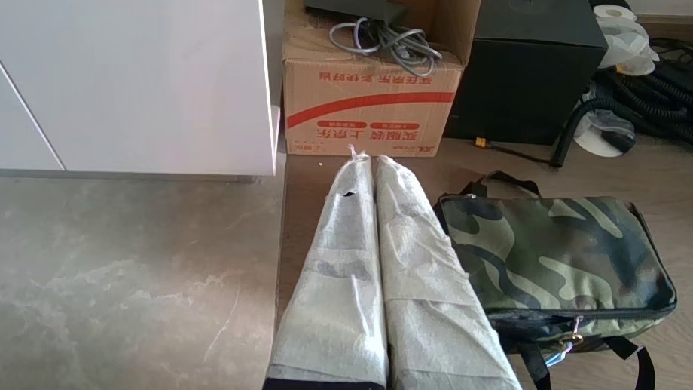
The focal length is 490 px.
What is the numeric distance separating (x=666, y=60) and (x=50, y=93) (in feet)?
4.615

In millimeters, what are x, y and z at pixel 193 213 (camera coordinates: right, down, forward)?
(-294, 36, 918)

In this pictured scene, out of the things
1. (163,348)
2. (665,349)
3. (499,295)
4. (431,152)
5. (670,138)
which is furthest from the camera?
(670,138)

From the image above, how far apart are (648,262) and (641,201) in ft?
1.178

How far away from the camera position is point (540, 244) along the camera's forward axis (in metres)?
0.701

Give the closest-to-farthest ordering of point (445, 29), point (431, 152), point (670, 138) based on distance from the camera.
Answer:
1. point (445, 29)
2. point (431, 152)
3. point (670, 138)

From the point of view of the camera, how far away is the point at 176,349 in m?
0.752

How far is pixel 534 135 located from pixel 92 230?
91.2 cm

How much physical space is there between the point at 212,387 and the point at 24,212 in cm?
51.0

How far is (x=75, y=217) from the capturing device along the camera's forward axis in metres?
0.890

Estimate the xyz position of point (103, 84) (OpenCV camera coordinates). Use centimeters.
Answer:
(-34.3, -15.5, 66.9)

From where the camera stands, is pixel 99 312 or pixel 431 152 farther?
pixel 431 152

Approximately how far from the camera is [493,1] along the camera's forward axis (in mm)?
950

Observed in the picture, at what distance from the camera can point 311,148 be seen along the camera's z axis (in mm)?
1003

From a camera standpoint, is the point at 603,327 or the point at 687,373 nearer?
the point at 603,327

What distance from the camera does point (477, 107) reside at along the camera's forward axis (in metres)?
1.000

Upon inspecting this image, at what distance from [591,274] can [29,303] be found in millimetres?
874

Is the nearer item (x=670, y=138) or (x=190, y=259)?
(x=190, y=259)

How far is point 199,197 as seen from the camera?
0.944m

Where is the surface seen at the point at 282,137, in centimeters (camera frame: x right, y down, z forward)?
(-13.5, -12.1, 102.2)

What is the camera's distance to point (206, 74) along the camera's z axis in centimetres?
65.9

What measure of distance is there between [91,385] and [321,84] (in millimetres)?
610

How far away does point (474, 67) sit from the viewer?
918 mm
